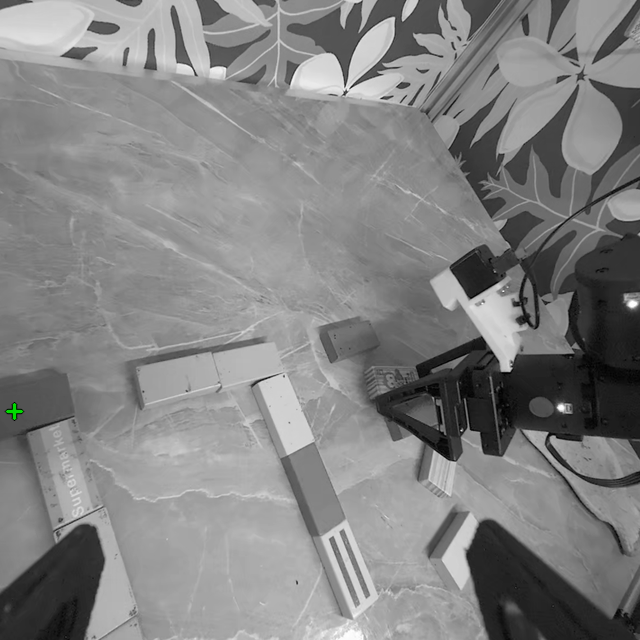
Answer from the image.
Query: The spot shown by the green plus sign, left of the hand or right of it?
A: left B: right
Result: A
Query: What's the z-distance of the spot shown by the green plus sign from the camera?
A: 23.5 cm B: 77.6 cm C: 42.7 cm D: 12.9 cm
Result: A
